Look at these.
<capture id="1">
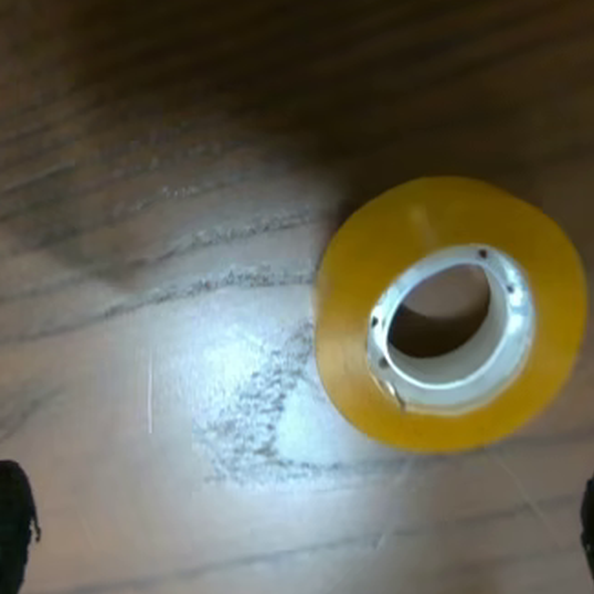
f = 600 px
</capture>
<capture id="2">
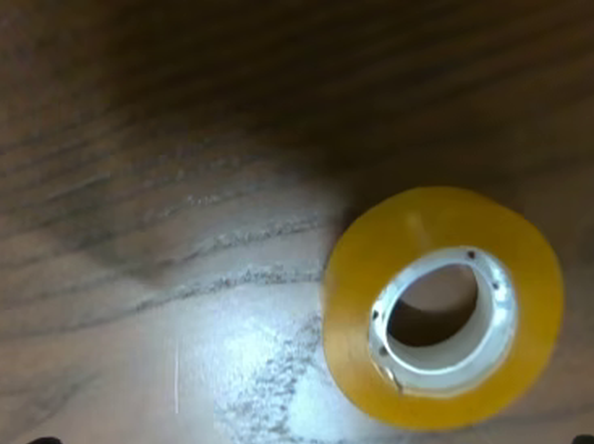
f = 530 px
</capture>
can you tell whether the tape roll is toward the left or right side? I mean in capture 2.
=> Right
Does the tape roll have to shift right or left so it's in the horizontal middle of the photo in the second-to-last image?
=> Left
